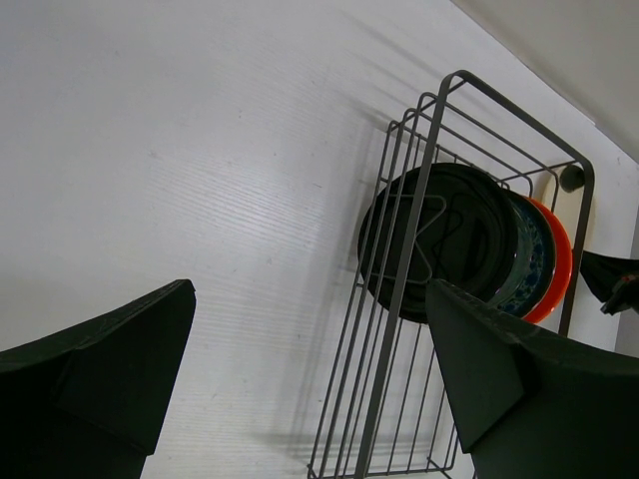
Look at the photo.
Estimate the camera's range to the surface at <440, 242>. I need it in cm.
~35.1 cm

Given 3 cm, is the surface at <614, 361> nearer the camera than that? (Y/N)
N

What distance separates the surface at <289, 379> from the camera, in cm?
~37.6 cm

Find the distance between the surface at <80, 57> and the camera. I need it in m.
~0.278 m

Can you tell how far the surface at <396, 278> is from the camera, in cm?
~29.8 cm

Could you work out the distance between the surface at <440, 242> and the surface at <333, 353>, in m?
~0.156 m

